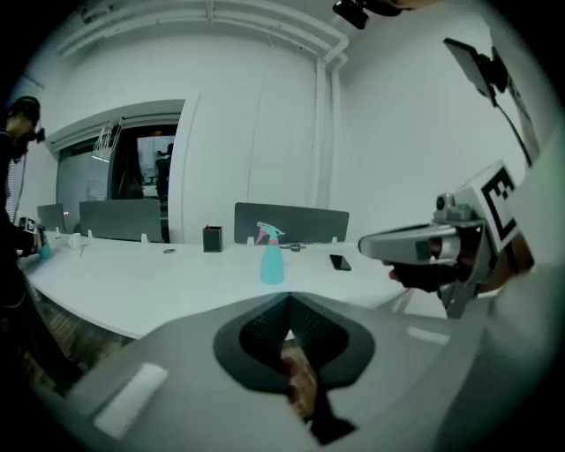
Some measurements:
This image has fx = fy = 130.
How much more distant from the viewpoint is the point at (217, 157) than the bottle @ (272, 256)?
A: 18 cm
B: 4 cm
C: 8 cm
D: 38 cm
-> D
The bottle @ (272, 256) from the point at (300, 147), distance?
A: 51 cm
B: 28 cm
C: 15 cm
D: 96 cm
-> D
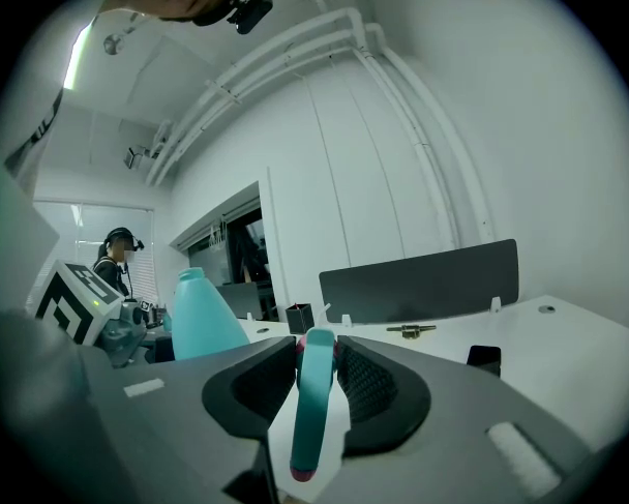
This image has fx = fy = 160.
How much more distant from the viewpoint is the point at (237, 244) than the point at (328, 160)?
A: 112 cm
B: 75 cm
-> B
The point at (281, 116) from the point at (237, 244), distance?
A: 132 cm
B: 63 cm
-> A
